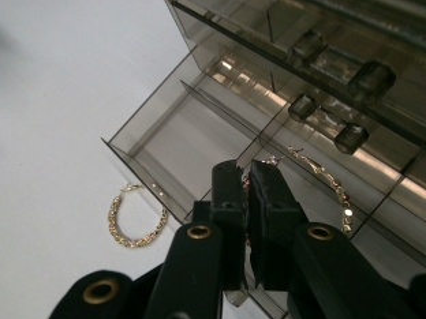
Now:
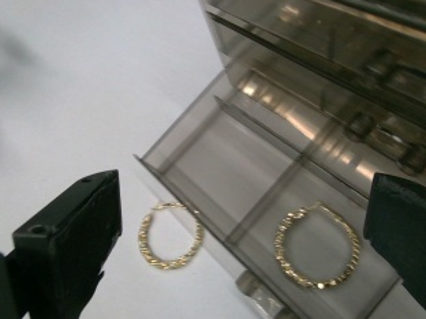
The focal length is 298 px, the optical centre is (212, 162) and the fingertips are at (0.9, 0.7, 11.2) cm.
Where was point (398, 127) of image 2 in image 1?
[339, 108]
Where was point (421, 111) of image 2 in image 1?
[343, 90]
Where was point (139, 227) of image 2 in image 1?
[109, 208]
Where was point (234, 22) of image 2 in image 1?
[191, 8]
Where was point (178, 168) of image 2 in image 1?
[147, 151]
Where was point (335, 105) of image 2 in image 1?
[288, 87]
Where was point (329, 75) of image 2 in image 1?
[274, 58]
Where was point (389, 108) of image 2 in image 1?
[325, 89]
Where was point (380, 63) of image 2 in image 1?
[307, 45]
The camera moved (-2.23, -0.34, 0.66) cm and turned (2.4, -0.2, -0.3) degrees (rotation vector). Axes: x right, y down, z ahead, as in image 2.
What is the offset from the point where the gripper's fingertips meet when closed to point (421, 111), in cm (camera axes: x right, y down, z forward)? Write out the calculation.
In image 1: (343, 90)
Lens distortion: small
Without the rotation = (343, 90) rotated by (-2.4, 0.2, 0.3) degrees = (343, 104)
Shift in x = 343 − 421 = -78 px
Pixels from centre = 343 − 212 = 131 px
Depth = (focal length × move right − pixels from centre × move ahead) / shift = (298 × (-2.23) − 131 × 0.66) / (-78) = (-664.54 − 86.46) / (-78) = -751 / (-78) = 9.6 cm
Right of the camera = (x − centre x) × depth / focal length = (421 − 212) × 9.6 / 298 = 6.7 cm
Down from the camera = (y − centre y) × depth / focal length = (111 − 162) × 9.6 / 298 = -1.6 cm
Offset = (right, down, depth) − fingertips = (6.7, -1.6, 9.6) − (0.9, 0.7, 11.2) = (5.8, -2.3, -1.6) cm
Would the fingertips close on that exact spot? no
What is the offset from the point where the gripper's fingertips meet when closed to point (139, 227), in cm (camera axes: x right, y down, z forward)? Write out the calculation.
In image 1: (109, 208)
Lens distortion: small
Without the rotation = (109, 208) rotated by (-2.4, 0.2, 0.3) degrees = (109, 220)
Shift in x = 109 − 139 = -30 px
Pixels from centre = 109 − 212 = -103 px
Depth = (focal length × move right − pixels from centre × move ahead) / shift = (298 × (-2.23) − (-103) × 0.66) / (-30) = (-664.54 − (-67.98)) / (-30) = -596.56 / (-30) = 19.9 cm
Right of the camera = (x − centre x) × depth / focal length = (139 − 212) × 19.9 / 298 = -4.9 cm
Down from the camera = (y − centre y) × depth / focal length = (227 − 162) × 19.9 / 298 = 4.3 cm
Offset = (right, down, depth) − fingertips = (-4.9, 4.3, 19.9) − (0.9, 0.7, 11.2) = (-5.8, 3.6, 8.7) cm
Would the fingertips close on that exact spot? no
